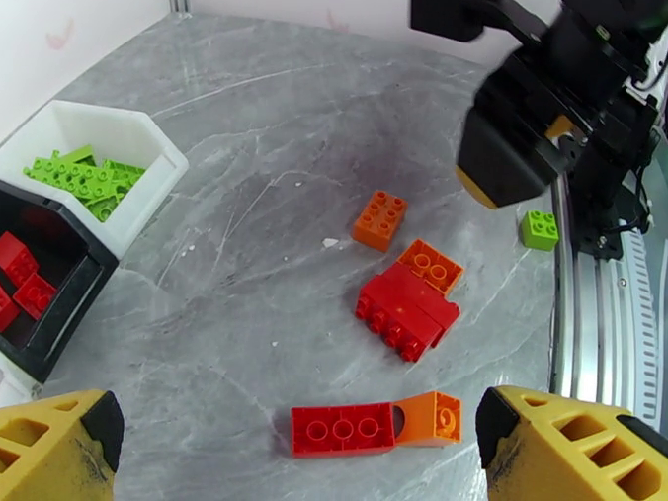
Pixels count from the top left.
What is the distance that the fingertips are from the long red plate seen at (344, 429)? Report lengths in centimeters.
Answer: 16.9
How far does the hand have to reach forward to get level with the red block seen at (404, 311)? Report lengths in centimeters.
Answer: 15.4
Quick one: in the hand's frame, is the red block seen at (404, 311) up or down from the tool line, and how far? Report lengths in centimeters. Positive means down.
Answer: 10.2
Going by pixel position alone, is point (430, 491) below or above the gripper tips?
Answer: below
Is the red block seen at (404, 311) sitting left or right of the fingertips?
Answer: right
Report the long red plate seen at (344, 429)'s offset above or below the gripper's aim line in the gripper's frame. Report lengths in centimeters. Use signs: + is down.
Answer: 14.3
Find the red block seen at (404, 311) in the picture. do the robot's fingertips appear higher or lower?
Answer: lower
